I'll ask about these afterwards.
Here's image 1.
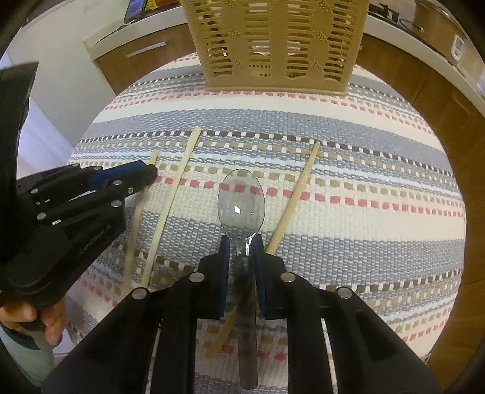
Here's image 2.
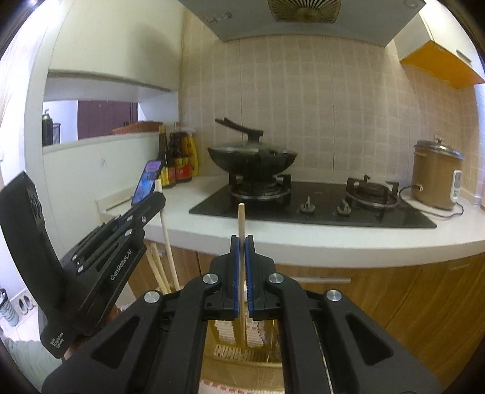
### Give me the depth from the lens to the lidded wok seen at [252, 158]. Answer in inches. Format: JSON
{"result_in": 19.3}

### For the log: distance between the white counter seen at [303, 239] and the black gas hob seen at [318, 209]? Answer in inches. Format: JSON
{"result_in": 6.3}

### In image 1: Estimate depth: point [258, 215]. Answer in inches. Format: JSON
{"result_in": 5.3}

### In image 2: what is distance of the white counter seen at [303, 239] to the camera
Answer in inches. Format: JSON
{"result_in": 13.8}

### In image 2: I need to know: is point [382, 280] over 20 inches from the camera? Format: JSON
{"result": false}

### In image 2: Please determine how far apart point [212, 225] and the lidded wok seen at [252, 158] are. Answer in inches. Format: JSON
{"result_in": 8.1}

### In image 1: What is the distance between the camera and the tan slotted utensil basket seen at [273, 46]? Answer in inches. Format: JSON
{"result_in": 5.6}

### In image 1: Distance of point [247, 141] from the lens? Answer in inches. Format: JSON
{"result_in": 6.7}

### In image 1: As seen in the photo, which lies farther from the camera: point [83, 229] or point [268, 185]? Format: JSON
{"result": "point [268, 185]"}

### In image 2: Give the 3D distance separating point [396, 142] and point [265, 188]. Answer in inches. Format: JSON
{"result_in": 28.8}

